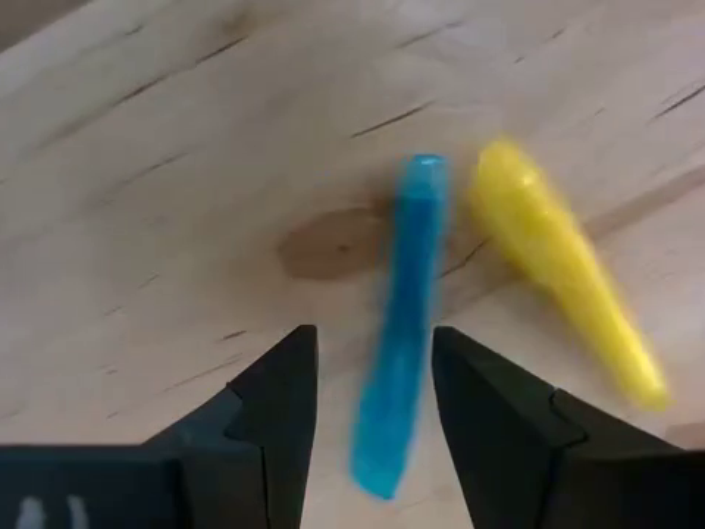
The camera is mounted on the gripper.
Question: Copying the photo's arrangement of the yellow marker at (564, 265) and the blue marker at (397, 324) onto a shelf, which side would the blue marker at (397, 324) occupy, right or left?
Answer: left

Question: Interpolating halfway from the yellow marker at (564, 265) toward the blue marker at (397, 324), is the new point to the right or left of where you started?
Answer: left

